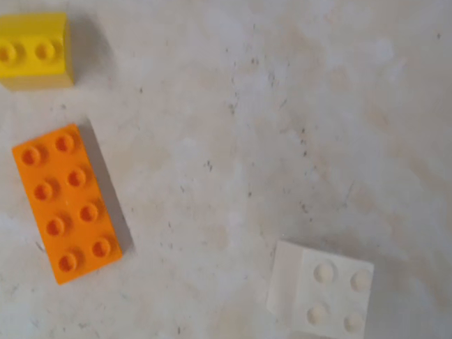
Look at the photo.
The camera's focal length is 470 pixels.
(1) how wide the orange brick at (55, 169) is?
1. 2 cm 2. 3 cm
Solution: 2
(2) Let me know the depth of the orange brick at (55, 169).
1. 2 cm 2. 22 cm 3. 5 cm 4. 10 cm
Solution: 2
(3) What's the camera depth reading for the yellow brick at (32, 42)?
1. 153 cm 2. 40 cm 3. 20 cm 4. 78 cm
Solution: 3
